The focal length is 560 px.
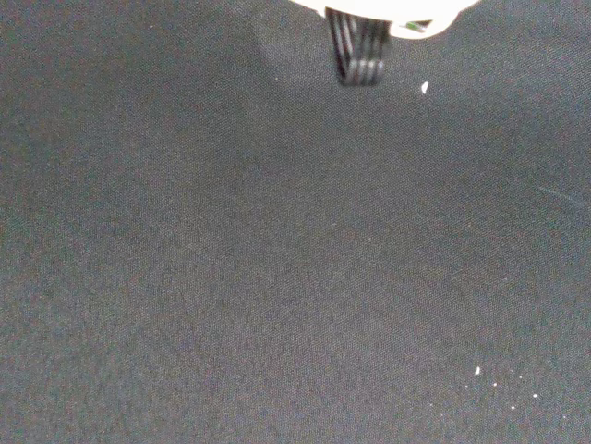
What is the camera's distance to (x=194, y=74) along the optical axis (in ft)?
0.710

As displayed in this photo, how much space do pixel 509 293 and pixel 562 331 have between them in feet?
0.087

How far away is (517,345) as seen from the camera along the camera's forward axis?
0.227 meters

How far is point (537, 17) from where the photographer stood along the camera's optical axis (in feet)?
0.705

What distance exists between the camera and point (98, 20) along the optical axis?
21.4cm

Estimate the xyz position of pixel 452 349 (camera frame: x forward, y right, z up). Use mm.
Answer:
(227, 62, -51)

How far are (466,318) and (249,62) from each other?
0.132 metres

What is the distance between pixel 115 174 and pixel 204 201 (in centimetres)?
3.6

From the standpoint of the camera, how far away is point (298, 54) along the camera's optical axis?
216 millimetres

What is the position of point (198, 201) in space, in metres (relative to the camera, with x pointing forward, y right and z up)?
(0.221, -0.039, 0.009)

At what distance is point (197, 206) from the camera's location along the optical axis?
0.726ft

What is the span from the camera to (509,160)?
0.220 metres

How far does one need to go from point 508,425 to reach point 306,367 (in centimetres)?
8.5

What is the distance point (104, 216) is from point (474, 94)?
15.0 centimetres

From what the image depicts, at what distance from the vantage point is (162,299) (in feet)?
0.737

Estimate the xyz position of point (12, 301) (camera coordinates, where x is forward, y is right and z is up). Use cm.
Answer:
(22.4, -11.2, -3.1)

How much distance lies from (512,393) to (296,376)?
87 mm

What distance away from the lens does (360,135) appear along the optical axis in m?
0.219
